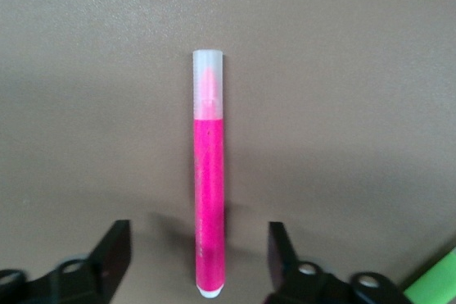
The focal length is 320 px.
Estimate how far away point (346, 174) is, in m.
0.17
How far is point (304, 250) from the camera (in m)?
0.18
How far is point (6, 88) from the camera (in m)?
0.18
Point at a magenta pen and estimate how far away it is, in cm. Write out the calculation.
Position in the image: (209, 185)
Endpoints: (207, 50), (210, 297)
Span in pixels = √((210 − 207)² + (297 − 50)²) = 247 px
True span ≈ 13.1 cm
Distance from the camera = focal length × true span ÷ span in pixels = 320 × 13.1 ÷ 247 = 17.0 cm
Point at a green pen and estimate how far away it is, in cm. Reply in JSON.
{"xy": [444, 279], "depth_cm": 16.4}
